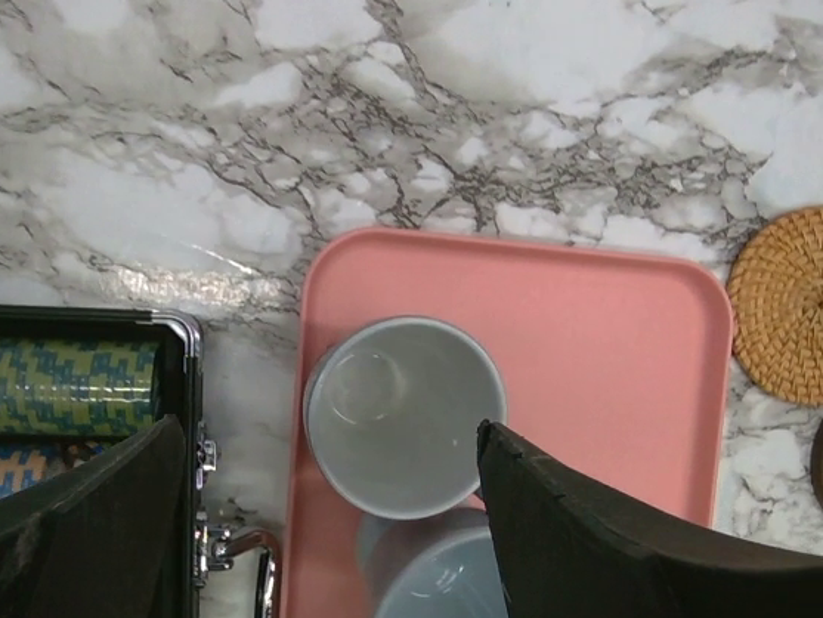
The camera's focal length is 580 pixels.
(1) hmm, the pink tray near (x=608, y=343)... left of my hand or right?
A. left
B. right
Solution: B
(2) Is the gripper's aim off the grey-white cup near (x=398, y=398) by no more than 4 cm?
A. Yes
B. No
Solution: B
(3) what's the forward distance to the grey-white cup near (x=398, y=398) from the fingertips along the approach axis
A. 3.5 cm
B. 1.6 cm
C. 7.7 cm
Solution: C
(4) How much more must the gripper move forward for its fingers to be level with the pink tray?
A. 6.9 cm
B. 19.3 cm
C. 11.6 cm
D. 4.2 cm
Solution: C
